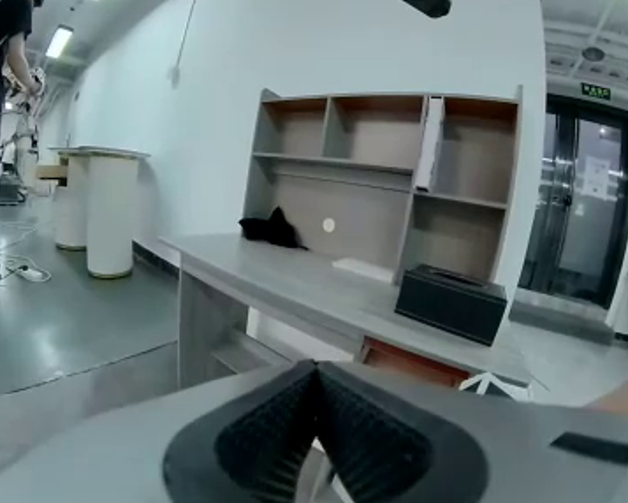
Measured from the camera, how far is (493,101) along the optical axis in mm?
547

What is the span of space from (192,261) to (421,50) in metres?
1.039

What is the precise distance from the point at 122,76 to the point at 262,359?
9.637ft

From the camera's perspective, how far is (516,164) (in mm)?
543

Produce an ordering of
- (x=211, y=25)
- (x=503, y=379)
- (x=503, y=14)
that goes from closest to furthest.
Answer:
(x=503, y=379), (x=503, y=14), (x=211, y=25)

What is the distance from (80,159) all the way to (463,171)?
231.2cm

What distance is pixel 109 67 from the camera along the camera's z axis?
2.196 meters

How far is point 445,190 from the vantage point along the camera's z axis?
0.756 meters

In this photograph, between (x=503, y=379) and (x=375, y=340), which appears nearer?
(x=503, y=379)

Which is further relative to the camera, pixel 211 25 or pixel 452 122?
pixel 211 25

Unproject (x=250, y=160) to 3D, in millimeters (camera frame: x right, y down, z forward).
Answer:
(-247, -350, 973)

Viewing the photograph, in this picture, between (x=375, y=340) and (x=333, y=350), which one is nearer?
(x=375, y=340)

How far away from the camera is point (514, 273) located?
0.693 m

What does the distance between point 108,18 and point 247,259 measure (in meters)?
4.124

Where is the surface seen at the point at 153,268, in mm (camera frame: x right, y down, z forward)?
(-1173, 140, 1777)

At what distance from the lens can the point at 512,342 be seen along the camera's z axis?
45.8 cm

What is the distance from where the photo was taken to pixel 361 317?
0.499 meters

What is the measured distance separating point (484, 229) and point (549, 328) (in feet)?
9.801

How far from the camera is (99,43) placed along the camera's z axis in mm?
2559

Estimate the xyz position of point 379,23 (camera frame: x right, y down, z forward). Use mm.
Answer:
(250, -852, 775)

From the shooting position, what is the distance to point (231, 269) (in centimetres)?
64.3

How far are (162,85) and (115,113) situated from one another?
3.421 feet

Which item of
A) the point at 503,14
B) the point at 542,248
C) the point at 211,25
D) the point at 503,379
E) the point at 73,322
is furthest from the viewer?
the point at 542,248
